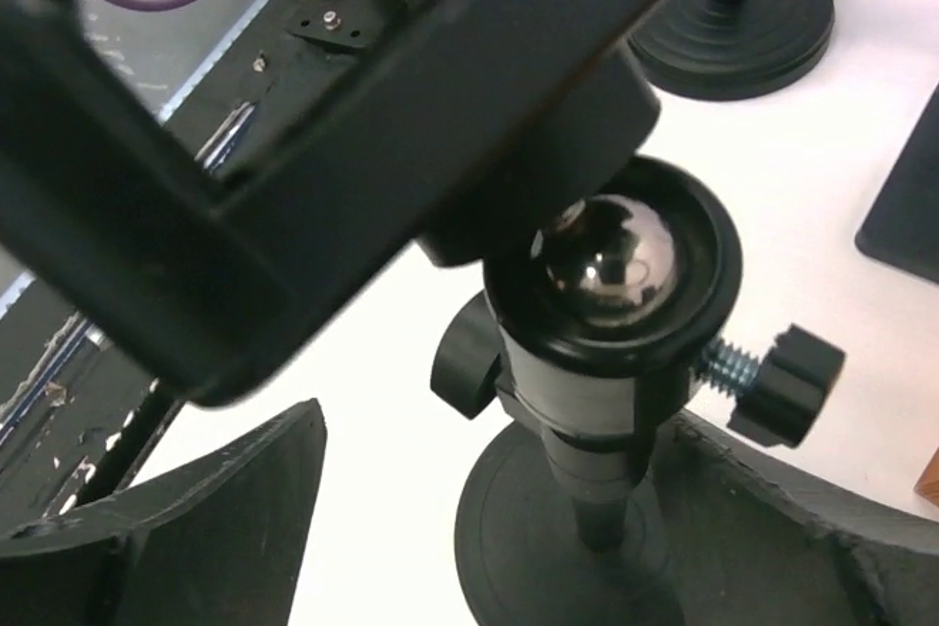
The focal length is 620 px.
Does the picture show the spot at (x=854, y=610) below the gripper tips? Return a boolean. True
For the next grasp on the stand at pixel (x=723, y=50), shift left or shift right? right
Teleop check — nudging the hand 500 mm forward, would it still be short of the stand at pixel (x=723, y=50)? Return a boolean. False
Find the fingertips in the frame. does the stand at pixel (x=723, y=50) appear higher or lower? Higher
